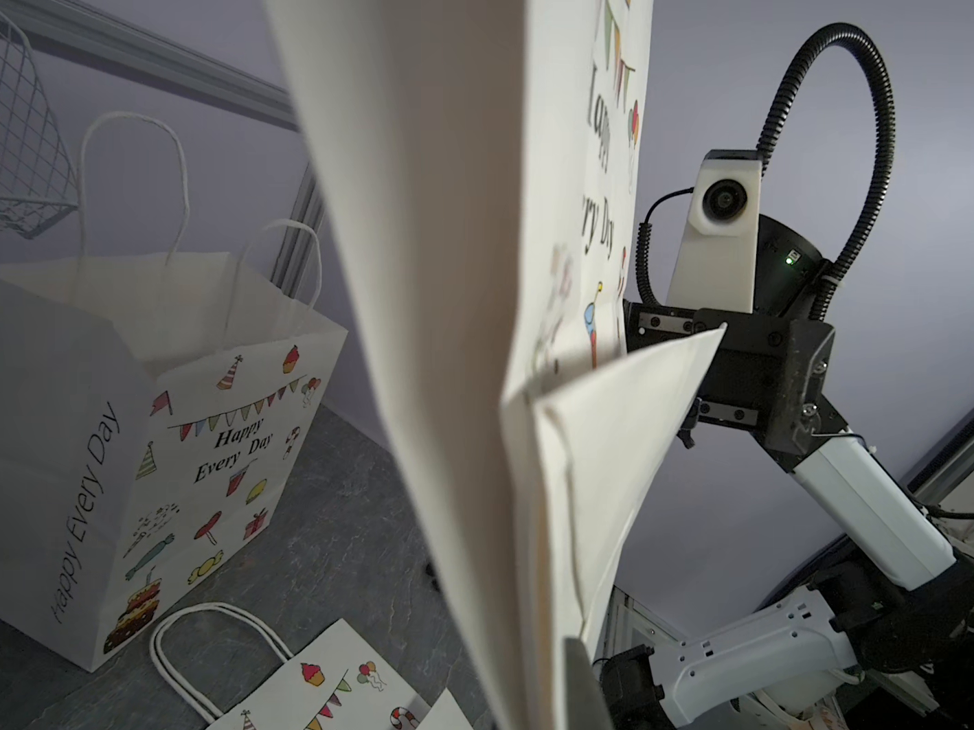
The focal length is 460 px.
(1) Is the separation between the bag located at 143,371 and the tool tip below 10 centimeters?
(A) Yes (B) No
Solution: B
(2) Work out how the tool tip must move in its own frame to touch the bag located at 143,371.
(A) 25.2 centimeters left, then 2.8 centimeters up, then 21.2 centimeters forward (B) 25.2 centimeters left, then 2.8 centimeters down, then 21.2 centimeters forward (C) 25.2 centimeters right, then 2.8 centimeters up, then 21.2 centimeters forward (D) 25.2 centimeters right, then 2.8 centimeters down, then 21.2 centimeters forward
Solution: B
